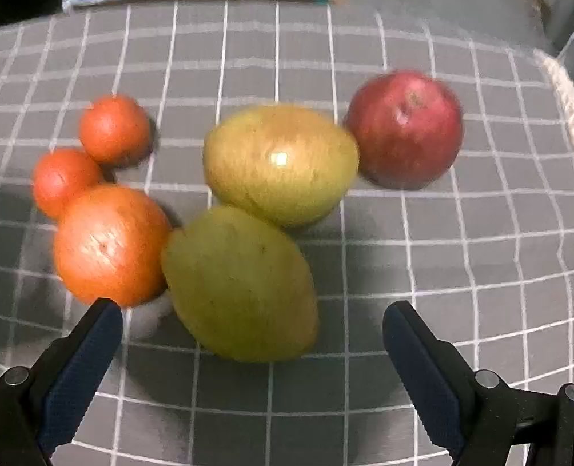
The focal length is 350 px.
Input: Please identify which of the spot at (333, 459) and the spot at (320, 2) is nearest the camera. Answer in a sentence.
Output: Of the two, the spot at (333, 459) and the spot at (320, 2), the one nearest the camera is the spot at (333, 459).
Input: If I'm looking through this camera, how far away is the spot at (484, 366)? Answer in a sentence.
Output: The range from the camera to the spot at (484, 366) is 17.8 cm.
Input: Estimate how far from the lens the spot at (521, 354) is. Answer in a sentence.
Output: The spot at (521, 354) lies at roughly 17.9 cm from the camera.
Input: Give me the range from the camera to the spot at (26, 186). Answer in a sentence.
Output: The camera sees the spot at (26, 186) at a depth of 19.5 cm.
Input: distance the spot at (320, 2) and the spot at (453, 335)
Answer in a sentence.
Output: Taking depth into account, the spot at (320, 2) and the spot at (453, 335) are 45.0 cm apart.
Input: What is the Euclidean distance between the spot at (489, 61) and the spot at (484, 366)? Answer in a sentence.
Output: The spot at (489, 61) and the spot at (484, 366) are 23.1 cm apart.
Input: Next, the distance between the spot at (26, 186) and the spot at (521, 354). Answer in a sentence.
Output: The spot at (26, 186) and the spot at (521, 354) sit about 34.9 cm from each other.
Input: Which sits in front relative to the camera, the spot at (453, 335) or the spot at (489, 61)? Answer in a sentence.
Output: Of the spot at (453, 335) and the spot at (489, 61), the lower depth value goes to the spot at (453, 335).
